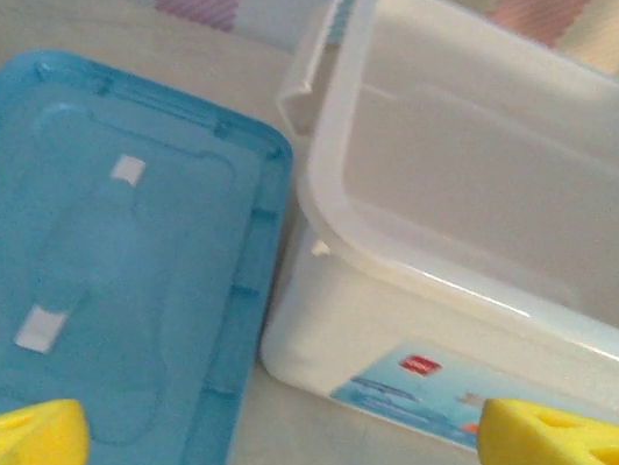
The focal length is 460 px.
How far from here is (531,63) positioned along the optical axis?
314 millimetres

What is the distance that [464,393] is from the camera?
23.2 cm

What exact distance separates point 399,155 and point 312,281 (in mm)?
207

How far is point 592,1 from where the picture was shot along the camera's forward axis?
500mm

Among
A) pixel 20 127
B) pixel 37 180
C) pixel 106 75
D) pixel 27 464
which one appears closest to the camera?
pixel 27 464

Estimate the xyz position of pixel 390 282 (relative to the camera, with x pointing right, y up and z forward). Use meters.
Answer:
(0.027, -0.017, 0.154)

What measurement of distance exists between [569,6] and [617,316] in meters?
0.33

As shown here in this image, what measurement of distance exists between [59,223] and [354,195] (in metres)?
0.24

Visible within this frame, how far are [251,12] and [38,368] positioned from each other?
426 mm

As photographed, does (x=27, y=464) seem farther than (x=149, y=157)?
No

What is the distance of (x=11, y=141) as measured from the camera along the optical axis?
12.72 inches

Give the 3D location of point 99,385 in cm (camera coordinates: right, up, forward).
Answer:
(-11.8, -8.6, 24.5)

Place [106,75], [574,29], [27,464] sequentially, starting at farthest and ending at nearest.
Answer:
1. [574,29]
2. [106,75]
3. [27,464]

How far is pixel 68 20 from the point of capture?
435 mm

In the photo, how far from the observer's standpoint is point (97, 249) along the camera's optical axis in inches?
11.63

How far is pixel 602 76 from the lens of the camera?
1.033ft

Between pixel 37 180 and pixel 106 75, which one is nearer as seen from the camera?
pixel 37 180

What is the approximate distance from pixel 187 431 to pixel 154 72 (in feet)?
1.08

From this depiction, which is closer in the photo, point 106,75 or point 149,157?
point 149,157

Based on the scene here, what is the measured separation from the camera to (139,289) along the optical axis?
28.9 centimetres

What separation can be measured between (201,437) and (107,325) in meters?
0.09

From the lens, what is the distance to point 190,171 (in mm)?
369

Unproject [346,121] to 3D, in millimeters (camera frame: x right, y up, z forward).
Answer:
(15, 45, 188)
